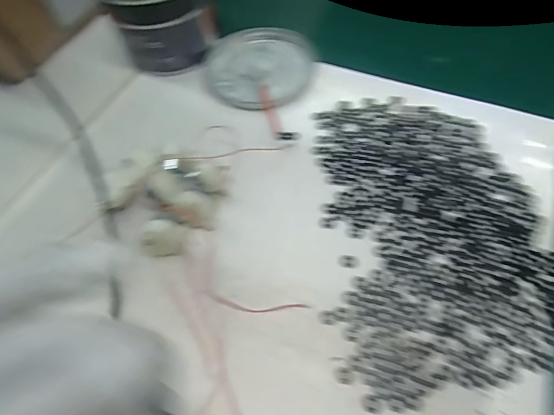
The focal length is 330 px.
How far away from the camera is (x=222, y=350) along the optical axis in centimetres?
24.2

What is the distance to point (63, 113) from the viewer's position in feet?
0.93

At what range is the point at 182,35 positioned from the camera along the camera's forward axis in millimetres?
382

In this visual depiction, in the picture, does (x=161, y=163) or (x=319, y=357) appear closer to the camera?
(x=319, y=357)

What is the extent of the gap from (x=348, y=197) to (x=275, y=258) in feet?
0.29

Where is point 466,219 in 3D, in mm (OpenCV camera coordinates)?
(166, 10, 287)

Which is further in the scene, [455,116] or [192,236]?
[455,116]

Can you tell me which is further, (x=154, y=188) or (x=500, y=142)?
(x=500, y=142)

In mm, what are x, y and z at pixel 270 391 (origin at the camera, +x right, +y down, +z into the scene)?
(-5, 128, 228)

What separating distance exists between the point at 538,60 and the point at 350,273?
904 millimetres

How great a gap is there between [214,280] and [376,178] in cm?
17.8

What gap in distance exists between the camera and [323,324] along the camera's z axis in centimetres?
25.2

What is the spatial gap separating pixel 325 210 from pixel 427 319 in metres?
0.12

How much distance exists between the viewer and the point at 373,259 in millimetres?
275

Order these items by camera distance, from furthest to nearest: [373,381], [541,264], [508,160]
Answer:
[508,160] → [541,264] → [373,381]

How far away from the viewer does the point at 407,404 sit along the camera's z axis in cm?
22.2

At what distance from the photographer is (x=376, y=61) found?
0.98 metres

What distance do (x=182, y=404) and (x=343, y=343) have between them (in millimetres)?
121

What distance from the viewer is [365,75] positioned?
37.4cm

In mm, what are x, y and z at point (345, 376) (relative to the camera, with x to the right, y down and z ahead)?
(49, 120, 232)

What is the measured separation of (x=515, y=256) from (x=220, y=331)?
0.25 metres

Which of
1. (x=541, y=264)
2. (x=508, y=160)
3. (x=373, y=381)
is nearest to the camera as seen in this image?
(x=373, y=381)

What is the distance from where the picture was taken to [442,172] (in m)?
0.31
